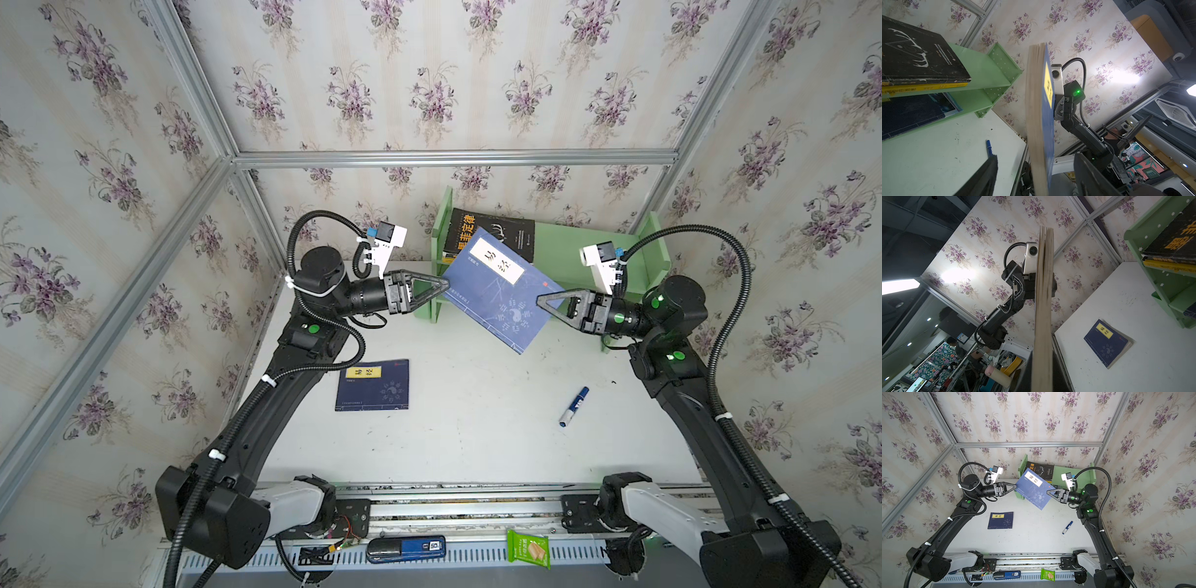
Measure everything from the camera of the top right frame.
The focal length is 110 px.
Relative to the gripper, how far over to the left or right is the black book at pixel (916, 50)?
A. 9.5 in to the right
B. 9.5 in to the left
B
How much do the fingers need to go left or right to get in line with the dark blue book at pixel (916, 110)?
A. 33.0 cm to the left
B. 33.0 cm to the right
A
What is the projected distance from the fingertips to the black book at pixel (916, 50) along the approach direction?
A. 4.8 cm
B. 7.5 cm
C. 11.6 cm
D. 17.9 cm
D
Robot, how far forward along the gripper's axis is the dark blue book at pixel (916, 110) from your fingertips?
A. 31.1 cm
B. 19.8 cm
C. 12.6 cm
B
